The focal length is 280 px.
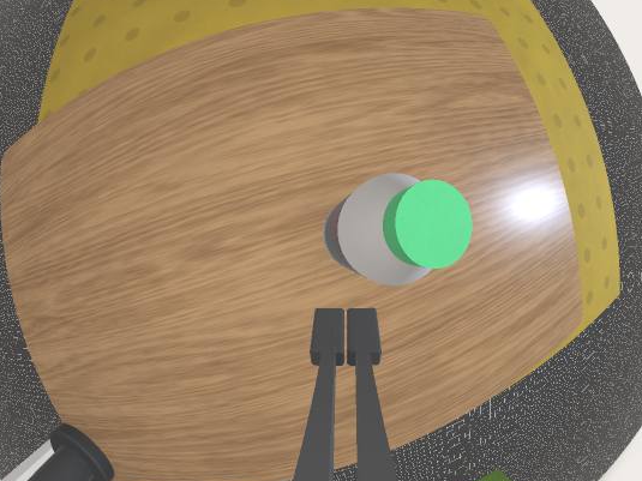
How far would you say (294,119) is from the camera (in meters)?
0.199

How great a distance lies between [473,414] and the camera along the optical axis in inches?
41.92

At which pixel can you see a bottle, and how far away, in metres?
(406, 224), 0.085 metres

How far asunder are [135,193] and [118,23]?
21.6 centimetres

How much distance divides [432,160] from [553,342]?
10.22 inches

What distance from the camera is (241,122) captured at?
19.5 cm

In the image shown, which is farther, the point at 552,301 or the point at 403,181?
the point at 552,301

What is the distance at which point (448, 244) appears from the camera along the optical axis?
8.6cm

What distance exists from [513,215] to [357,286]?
16.6cm

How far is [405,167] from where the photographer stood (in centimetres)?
20.7

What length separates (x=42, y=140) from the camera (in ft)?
0.568

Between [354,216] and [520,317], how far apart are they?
0.230 meters

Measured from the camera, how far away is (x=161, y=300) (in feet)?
0.620

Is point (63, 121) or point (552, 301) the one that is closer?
point (63, 121)

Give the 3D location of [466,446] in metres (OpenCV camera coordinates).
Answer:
(0.756, 1.144, 1.064)

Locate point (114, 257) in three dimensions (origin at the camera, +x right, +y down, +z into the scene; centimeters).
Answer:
(-17.1, 1.7, 18.5)

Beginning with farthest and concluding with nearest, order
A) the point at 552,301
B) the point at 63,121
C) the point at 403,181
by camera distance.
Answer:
the point at 552,301 → the point at 63,121 → the point at 403,181

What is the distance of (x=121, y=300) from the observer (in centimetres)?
18.5
